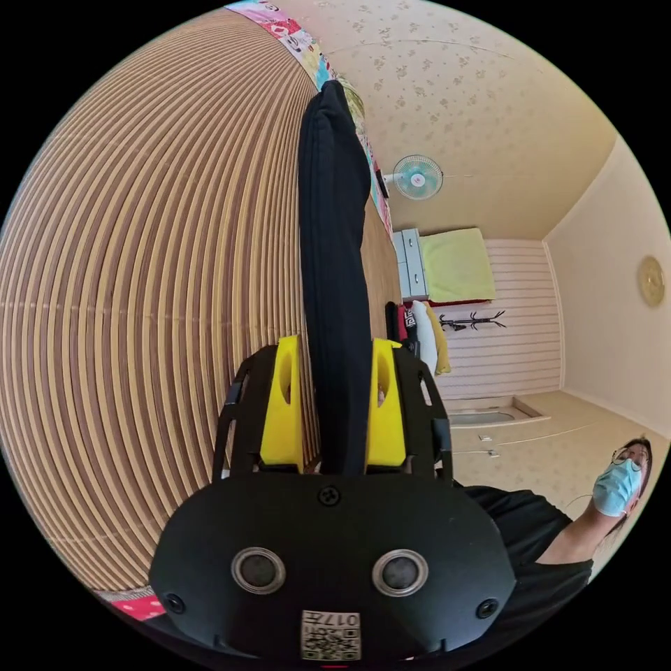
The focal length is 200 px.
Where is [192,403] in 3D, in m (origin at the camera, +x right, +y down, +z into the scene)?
(-0.077, 0.031, 0.084)

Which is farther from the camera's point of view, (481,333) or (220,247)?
(481,333)

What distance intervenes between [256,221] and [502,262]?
3185mm

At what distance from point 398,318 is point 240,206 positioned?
0.705 meters

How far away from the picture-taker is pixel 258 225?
0.135 m

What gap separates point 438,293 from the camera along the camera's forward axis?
7.009ft

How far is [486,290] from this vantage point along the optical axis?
1896mm

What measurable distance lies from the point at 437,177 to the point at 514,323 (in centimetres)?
219.2

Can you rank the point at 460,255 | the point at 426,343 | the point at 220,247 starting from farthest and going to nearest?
1. the point at 460,255
2. the point at 426,343
3. the point at 220,247

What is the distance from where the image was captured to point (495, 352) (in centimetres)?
216.1

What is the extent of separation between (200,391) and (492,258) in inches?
125.84

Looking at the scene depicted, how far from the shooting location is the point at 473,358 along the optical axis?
7.475 ft

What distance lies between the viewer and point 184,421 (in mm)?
77

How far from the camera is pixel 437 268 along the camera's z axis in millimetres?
2123

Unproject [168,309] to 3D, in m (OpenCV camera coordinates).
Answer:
(-0.084, -0.017, 0.075)

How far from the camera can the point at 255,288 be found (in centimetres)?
13.4

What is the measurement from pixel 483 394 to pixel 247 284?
3.063m

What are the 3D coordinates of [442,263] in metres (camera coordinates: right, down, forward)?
(1.255, -0.968, 2.094)

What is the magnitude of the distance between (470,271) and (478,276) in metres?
0.110

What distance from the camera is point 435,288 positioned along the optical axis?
214.6 cm

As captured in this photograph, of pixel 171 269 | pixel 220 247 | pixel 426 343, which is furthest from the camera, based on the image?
pixel 426 343

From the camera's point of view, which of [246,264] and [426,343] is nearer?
[246,264]
